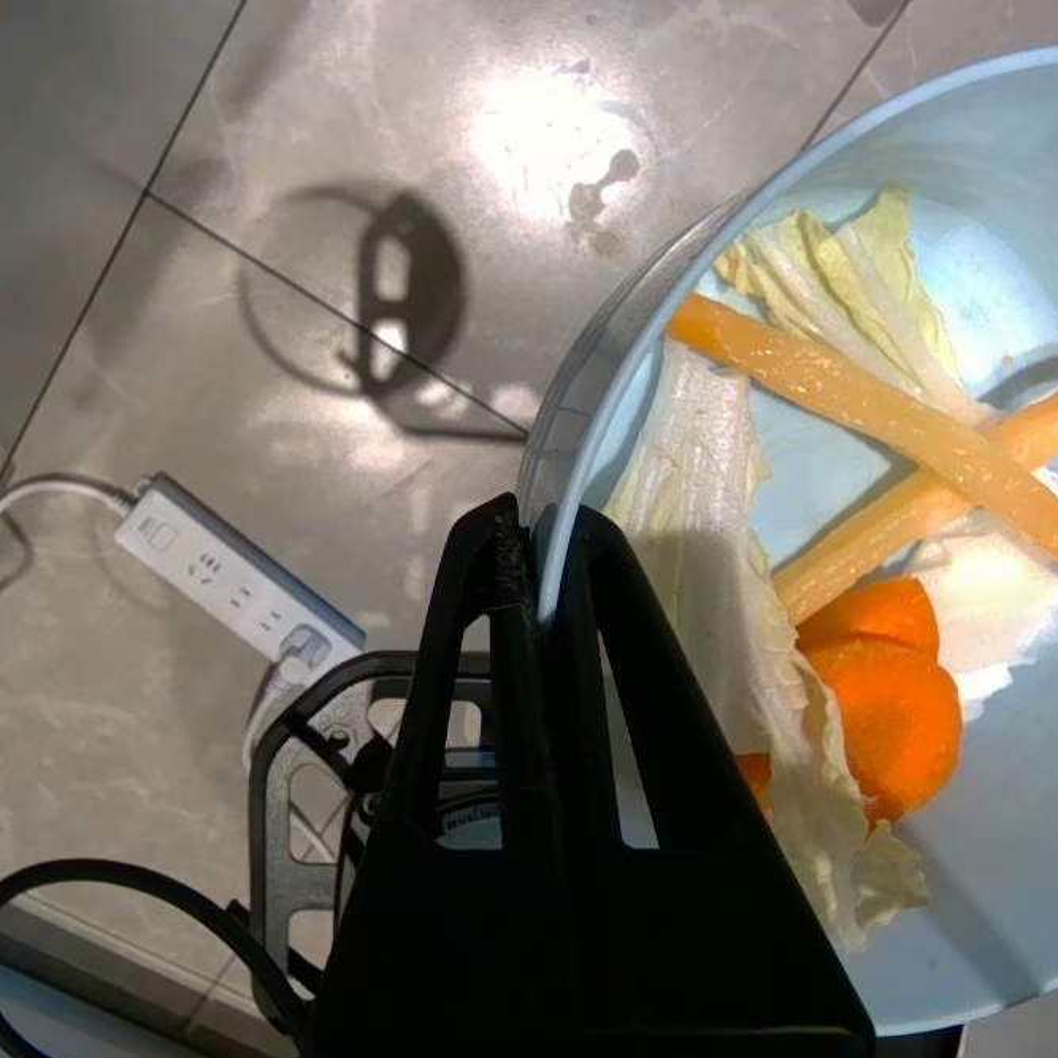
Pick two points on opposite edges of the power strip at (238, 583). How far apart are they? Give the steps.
Real span ≈ 6.3 cm
Opposite edges: (213, 616), (263, 552)
Apparent span = √((263 − 213)² + (616 − 552)²) = 81 px
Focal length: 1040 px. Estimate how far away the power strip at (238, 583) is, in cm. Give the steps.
Depth = focal length × real span / apparent span = 1040 × 6.3 / 81 = 80.9 cm
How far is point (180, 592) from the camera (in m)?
0.832
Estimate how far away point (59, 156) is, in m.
0.449
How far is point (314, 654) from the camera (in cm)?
80.3
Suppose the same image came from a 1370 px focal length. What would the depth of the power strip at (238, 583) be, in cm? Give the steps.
Depth = focal length × real span / apparent span = 1370 × 6.3 / 81 = 106.6 cm
